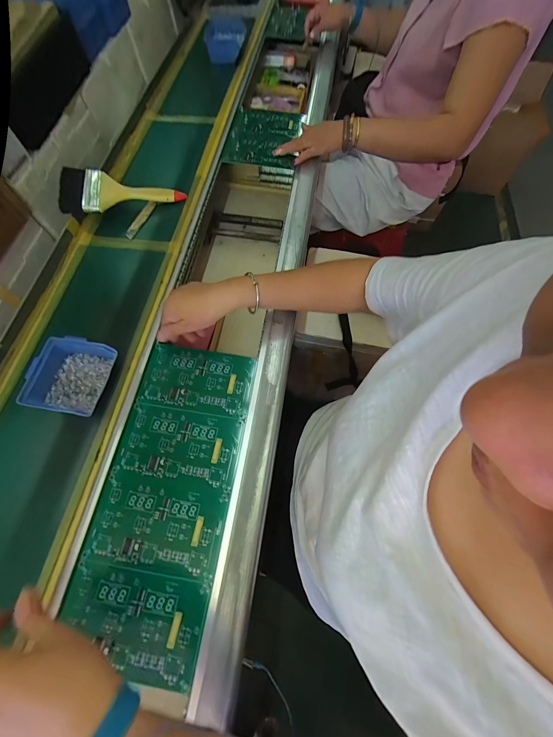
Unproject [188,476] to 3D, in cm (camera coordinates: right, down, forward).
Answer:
(-12.2, 14.9, 40.2)

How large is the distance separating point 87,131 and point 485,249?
0.919 metres

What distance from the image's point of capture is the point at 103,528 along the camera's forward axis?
380 mm

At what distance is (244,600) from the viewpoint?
33.5cm

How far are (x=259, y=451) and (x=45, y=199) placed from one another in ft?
2.205

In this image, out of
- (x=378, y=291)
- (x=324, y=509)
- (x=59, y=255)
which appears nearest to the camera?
(x=324, y=509)

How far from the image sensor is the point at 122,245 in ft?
1.830

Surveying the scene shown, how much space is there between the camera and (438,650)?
184 millimetres

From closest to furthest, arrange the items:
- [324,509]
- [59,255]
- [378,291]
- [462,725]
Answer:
[462,725], [324,509], [378,291], [59,255]

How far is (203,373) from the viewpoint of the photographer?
462 millimetres

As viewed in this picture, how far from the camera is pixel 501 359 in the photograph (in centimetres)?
21.3

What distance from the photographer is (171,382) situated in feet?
1.497

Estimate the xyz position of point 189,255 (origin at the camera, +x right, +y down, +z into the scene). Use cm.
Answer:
(-17.2, -22.4, 57.4)

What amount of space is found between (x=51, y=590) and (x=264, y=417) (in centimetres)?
31.7

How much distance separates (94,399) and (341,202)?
0.904 meters

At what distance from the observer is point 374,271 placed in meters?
0.399

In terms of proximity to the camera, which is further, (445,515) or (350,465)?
(350,465)

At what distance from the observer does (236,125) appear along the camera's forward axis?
30.07 inches

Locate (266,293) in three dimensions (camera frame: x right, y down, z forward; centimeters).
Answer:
(-1.5, -11.4, 44.4)

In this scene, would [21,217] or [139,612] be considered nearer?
[139,612]

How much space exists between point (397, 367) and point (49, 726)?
0.399 meters

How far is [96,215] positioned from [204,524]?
612 mm

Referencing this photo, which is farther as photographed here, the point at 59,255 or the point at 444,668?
the point at 59,255
